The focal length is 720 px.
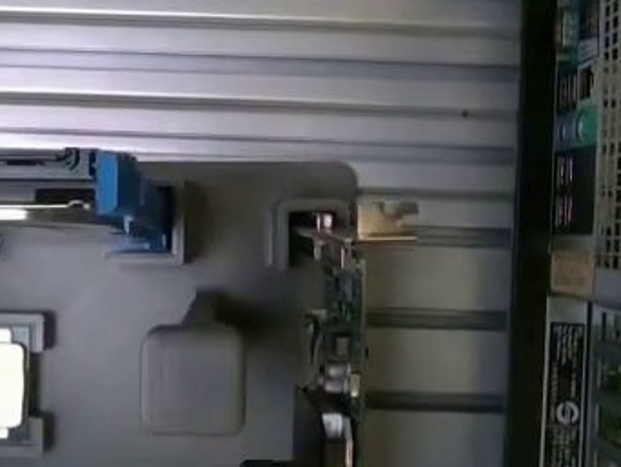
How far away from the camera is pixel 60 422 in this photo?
323 millimetres

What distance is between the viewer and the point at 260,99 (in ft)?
1.126

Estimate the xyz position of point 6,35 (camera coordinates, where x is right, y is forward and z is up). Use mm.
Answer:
(-147, 329, 96)

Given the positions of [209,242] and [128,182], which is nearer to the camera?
[128,182]

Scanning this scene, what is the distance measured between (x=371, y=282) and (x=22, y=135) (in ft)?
0.598

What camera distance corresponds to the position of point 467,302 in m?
0.354

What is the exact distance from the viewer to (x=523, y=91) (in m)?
0.337

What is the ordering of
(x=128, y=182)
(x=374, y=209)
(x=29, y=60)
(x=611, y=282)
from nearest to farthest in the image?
(x=128, y=182) → (x=374, y=209) → (x=611, y=282) → (x=29, y=60)

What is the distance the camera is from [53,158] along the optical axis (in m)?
0.181

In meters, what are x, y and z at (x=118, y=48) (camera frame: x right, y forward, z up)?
(-0.093, 0.336, 0.090)

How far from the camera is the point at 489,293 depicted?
35.5 cm

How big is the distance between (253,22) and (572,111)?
0.492 ft

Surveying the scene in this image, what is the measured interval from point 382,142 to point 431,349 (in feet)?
0.334

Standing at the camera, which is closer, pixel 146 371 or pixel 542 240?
pixel 146 371

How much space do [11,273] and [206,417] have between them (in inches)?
6.77

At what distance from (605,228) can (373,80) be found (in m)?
0.124

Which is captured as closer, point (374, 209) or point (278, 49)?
point (374, 209)

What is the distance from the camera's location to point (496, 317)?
0.356 metres

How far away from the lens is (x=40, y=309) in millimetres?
323

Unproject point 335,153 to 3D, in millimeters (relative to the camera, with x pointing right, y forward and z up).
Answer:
(11, 347, 39)

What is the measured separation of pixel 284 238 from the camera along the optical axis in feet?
0.977

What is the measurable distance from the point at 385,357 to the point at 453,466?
6.1 cm

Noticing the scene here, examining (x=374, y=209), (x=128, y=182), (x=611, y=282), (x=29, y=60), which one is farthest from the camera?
(x=29, y=60)
